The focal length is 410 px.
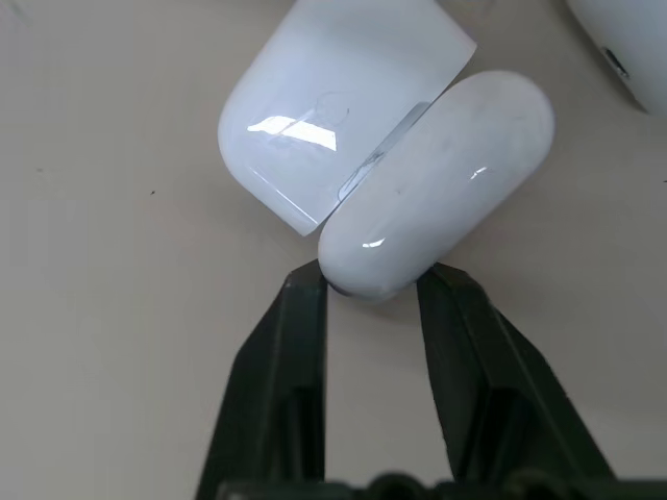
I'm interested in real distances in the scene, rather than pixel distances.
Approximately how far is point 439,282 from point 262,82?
0.177 ft

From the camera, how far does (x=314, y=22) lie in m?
0.074

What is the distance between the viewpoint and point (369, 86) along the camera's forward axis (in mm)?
74

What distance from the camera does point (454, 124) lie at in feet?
0.234

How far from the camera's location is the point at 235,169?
8.5 centimetres

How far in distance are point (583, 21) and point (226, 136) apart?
2.88 inches

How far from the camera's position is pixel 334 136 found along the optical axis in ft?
0.266

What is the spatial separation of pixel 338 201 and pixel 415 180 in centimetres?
1.9

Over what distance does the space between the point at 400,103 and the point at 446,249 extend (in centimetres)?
3.0

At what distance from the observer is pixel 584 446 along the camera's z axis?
61 millimetres

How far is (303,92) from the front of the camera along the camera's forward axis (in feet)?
0.254

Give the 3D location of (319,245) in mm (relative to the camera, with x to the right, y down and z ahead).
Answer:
(-3, -2, 89)

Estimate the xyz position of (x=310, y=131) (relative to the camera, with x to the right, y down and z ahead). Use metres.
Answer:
(-0.005, -0.024, 0.079)

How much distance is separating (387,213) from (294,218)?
0.063 ft

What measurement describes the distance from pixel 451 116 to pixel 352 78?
0.75 inches

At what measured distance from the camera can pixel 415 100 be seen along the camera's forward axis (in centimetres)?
7.8

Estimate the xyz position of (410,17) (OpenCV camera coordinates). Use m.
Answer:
(0.013, -0.042, 0.072)

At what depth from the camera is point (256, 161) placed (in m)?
0.082
